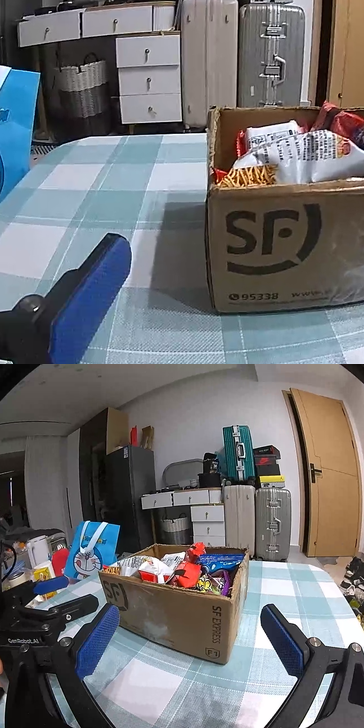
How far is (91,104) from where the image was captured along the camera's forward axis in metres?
2.269

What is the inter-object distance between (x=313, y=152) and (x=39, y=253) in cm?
33.1

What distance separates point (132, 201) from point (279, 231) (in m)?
0.284

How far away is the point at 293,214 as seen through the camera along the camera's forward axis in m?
0.203

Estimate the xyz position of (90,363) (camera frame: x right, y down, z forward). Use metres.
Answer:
(-0.087, 0.153, 0.231)

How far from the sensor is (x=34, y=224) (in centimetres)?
41.5

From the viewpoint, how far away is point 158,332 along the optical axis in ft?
0.853

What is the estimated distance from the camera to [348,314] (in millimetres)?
244

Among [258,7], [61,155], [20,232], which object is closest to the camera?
[20,232]

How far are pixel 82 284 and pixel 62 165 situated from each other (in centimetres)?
53.7

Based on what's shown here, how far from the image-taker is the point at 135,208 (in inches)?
17.46

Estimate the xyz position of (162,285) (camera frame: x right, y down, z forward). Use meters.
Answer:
(-0.023, 0.105, 0.312)

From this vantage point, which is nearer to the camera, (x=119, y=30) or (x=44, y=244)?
(x=44, y=244)

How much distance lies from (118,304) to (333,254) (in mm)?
204

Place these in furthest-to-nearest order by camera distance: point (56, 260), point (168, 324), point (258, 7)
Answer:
1. point (258, 7)
2. point (56, 260)
3. point (168, 324)

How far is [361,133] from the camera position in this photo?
0.290 meters

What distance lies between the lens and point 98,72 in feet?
7.230

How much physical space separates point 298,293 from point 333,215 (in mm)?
84

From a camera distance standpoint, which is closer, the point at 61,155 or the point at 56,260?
the point at 56,260

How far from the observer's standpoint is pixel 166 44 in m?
1.992

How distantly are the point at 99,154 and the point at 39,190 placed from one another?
6.28 inches

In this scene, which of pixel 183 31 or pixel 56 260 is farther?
pixel 183 31

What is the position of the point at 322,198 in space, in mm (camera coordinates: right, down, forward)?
(93, 13, 195)
